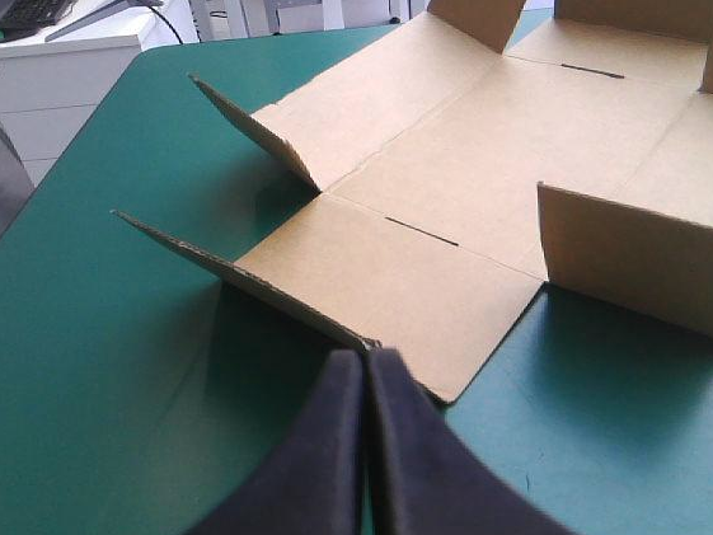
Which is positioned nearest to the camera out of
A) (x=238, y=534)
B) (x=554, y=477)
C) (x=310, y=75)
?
(x=238, y=534)

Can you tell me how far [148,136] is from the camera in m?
0.54

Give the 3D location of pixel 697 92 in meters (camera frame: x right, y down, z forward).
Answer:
(0.257, -0.133, 0.472)

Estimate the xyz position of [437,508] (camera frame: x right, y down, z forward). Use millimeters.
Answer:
(9, 26, 70)

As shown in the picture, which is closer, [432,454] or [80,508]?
[432,454]

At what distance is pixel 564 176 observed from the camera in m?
0.42

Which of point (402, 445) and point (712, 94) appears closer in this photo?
point (402, 445)

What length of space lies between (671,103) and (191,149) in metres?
0.37

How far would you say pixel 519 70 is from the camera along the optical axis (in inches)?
21.07

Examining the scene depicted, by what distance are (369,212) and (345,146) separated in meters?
0.09

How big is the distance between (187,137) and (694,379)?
0.41 metres

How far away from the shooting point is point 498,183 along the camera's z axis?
420 mm

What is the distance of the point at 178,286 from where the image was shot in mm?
388

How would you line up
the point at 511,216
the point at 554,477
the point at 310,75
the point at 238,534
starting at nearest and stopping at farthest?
1. the point at 238,534
2. the point at 554,477
3. the point at 511,216
4. the point at 310,75

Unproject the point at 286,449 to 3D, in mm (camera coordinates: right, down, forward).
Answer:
(-9, 24, 84)

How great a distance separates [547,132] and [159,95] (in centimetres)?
36.8

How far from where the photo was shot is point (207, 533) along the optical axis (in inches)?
2.60

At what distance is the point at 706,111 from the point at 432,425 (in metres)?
0.45

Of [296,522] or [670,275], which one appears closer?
[296,522]

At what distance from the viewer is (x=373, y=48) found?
0.55 m

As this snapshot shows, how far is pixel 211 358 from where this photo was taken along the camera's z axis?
1.117ft

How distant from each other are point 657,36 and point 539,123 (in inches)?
7.05

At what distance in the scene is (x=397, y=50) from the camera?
54.8 centimetres
